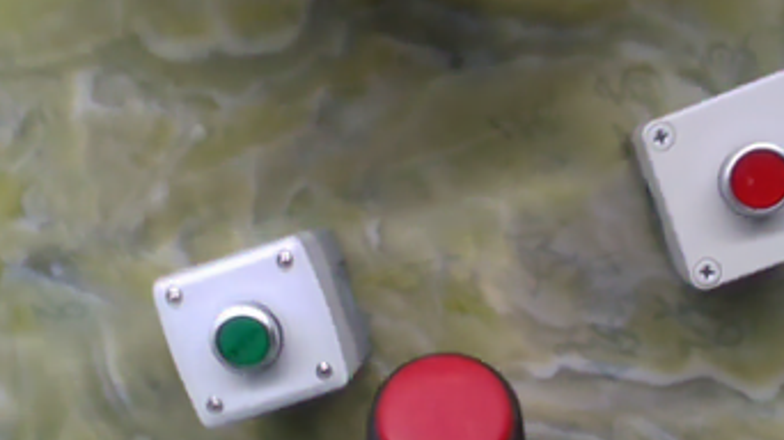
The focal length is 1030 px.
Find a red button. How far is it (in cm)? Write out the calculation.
Location: (762, 175)
Endpoints: (761, 147), (761, 211)
Size in the image = 211 − 147 = 64 px
True size ≈ 2.5 cm
Depth = focal length × true size / size in the image = 1030 × 2.5 / 64 = 40.2 cm
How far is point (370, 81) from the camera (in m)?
0.508
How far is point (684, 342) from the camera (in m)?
0.522
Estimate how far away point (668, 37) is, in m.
0.497
